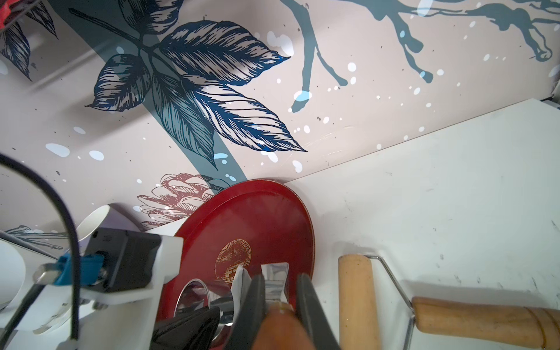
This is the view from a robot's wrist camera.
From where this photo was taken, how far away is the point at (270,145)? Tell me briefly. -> Roughly 38.9 cm from the viewpoint.
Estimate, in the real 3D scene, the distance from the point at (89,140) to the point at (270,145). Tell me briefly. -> About 33.1 cm apart.
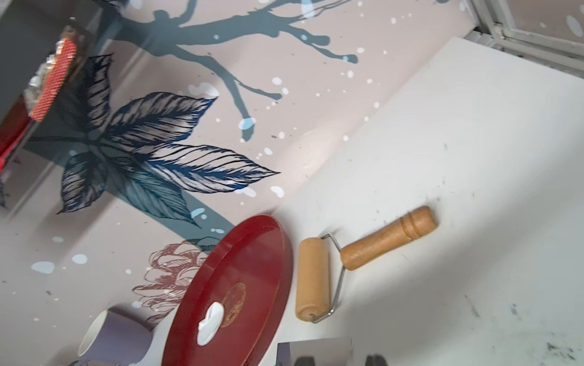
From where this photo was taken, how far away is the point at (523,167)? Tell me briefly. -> Roughly 27.6 cm from the viewpoint.
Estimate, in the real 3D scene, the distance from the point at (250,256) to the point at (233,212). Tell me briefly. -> About 9.9 cm apart.
